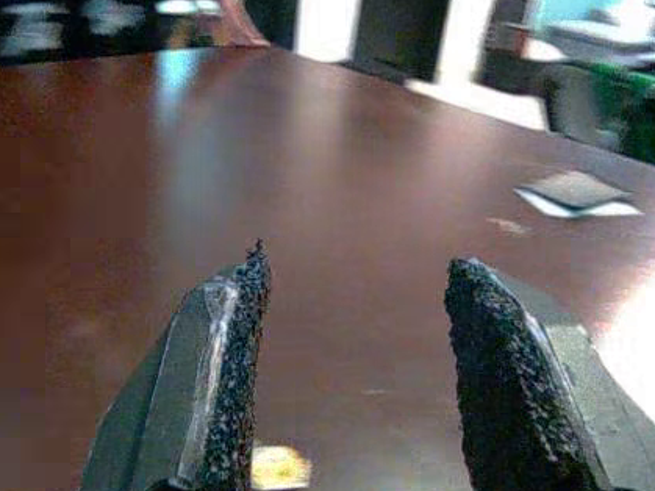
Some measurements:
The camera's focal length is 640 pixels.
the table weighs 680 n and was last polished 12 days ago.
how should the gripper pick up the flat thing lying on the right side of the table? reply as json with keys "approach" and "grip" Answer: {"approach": "come in low from the side and get a fingertip under an edge, or slide it to the table edge first", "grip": "pinch it gently by the edge so it doesn't bend"}
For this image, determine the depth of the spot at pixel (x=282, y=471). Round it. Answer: ~0.24 metres.
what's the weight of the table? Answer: 680 n
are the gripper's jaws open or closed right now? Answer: open
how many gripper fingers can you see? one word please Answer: two
